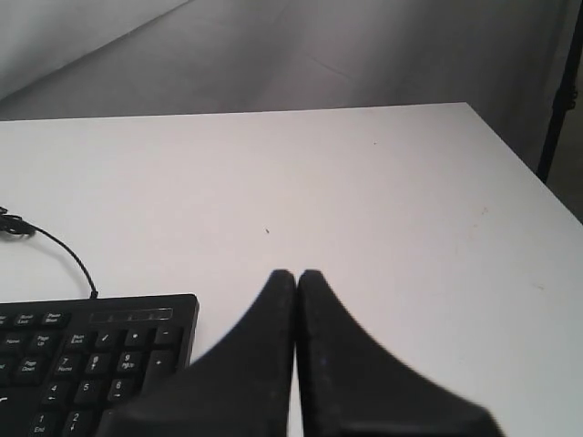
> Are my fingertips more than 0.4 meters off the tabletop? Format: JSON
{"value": false}
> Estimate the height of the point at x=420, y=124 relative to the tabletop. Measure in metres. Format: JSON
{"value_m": 0.000}
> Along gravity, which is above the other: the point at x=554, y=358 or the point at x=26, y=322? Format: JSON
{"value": "point at x=26, y=322"}
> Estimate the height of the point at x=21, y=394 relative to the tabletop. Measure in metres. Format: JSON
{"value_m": 0.023}
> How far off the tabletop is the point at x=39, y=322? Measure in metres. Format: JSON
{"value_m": 0.027}
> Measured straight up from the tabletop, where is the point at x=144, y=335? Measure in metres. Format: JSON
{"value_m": 0.026}
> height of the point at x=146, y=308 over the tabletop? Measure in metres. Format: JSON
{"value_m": 0.025}
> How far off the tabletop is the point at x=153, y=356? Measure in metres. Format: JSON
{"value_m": 0.027}
